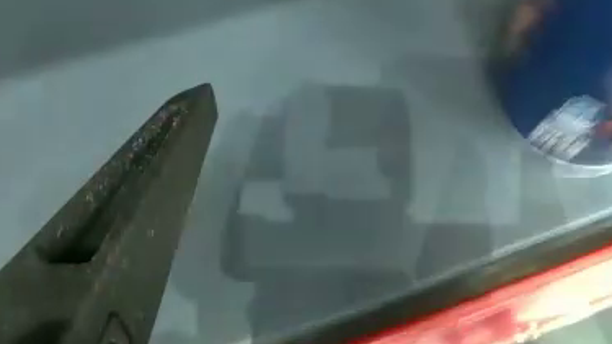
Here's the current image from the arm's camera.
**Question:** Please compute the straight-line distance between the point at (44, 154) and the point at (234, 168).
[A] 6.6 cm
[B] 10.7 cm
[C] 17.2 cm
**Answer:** A

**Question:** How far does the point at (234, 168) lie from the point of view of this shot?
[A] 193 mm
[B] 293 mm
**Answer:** A

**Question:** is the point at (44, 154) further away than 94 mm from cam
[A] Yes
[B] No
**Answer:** A

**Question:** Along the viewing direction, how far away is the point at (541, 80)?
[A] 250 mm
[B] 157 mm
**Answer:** B

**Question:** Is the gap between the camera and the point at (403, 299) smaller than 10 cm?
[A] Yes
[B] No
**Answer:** B

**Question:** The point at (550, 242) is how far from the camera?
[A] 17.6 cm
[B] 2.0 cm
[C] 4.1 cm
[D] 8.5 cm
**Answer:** A

